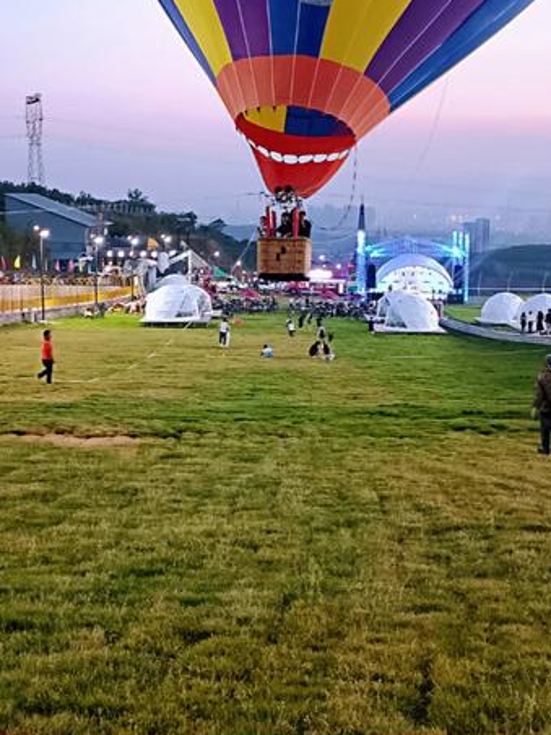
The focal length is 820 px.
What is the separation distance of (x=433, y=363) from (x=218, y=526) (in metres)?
19.1

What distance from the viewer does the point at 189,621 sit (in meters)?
5.04

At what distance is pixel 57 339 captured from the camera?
33.9 meters

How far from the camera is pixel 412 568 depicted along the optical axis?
6202 mm

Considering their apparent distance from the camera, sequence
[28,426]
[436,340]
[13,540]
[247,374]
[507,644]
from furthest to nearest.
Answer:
[436,340]
[247,374]
[28,426]
[13,540]
[507,644]

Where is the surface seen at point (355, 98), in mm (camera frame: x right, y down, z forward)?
(1340, -4519, 13472)

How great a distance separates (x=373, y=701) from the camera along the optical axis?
4059 mm

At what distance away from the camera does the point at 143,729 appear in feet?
12.3

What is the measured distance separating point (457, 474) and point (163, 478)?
340 cm

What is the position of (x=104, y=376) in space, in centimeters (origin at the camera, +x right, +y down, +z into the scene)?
(-421, 21, 2032)

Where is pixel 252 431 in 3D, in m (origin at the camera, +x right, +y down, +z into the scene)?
(-0.35, 0.97, 12.61)

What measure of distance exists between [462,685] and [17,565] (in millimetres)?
3402

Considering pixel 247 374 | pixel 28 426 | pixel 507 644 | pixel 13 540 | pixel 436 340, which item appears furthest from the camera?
pixel 436 340

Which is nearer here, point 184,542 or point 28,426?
point 184,542

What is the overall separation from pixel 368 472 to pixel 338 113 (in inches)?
265

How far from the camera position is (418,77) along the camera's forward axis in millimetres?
13876

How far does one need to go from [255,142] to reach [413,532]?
30.4 ft

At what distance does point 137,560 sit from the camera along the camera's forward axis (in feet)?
20.6

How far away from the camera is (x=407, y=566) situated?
6238 mm

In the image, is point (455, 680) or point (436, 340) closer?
point (455, 680)

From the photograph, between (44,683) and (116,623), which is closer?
(44,683)

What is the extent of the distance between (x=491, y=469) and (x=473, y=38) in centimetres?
737

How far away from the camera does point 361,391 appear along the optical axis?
18.2 metres
